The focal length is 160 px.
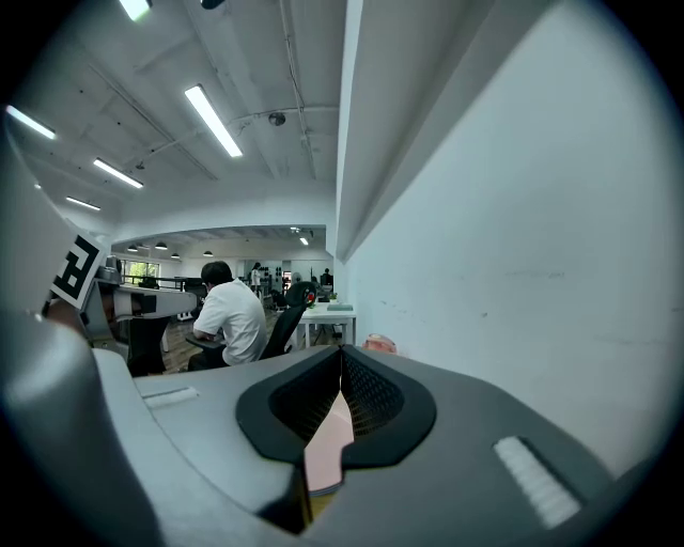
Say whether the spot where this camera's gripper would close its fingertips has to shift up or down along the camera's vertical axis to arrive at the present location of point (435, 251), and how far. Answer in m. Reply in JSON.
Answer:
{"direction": "up", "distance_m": 0.080}

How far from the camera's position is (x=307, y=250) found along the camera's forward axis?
14.993 feet

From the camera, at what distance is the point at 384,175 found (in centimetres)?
56.9

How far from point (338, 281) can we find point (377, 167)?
2485mm

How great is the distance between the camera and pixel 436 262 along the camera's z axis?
0.29 metres

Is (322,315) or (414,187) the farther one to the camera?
(322,315)

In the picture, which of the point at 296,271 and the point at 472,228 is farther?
the point at 296,271

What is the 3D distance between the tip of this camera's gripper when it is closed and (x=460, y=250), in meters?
0.24

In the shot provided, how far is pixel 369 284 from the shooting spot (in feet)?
2.96

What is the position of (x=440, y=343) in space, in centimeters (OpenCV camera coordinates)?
(18.5, 14.7, 25.7)

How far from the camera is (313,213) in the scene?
10.070ft

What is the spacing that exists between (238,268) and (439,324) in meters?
5.25

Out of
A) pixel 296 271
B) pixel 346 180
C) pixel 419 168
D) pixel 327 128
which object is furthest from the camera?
pixel 296 271

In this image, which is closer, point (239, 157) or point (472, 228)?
point (472, 228)

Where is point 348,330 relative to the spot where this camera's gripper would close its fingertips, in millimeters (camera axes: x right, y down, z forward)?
(66, 529, 1261)

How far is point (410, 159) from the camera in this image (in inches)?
14.07

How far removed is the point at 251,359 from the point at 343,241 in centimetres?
134.9

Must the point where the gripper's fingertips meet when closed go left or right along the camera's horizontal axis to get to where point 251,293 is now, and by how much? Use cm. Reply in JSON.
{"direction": "left", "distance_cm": 64.1}

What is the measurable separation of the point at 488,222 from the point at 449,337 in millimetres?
195

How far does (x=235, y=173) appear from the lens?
2.99 metres

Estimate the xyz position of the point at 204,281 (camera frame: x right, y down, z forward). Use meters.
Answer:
(-0.937, 0.110, 0.893)

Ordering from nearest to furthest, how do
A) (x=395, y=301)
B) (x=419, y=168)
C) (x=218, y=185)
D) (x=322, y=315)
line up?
(x=419, y=168), (x=395, y=301), (x=322, y=315), (x=218, y=185)

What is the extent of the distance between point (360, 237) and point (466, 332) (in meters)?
1.02

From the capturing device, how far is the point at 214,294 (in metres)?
0.82

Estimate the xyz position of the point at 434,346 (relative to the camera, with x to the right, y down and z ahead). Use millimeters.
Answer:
(184, 163, 275)

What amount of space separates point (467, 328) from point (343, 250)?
1999 millimetres

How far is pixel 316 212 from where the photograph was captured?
3.08 metres
